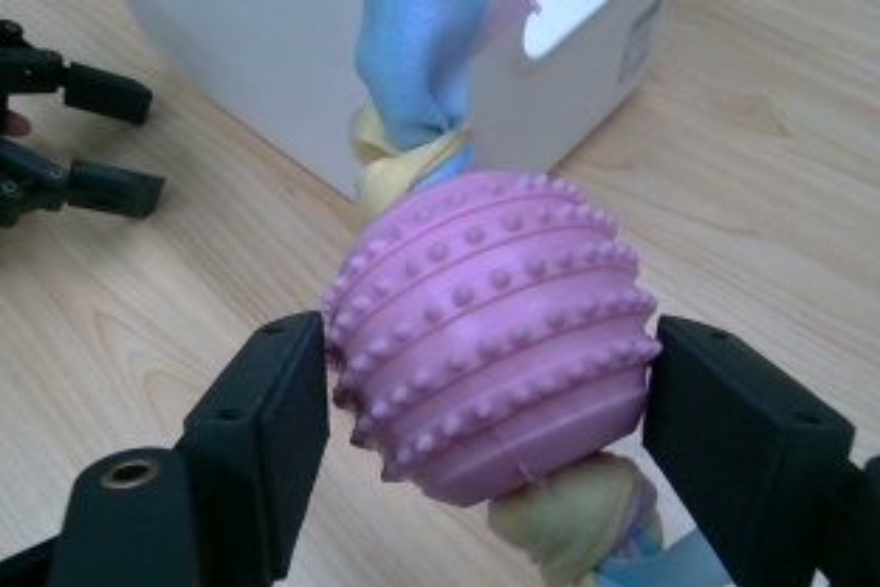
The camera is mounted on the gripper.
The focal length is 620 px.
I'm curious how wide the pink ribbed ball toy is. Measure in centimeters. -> I'd put it at 5.3 centimeters.
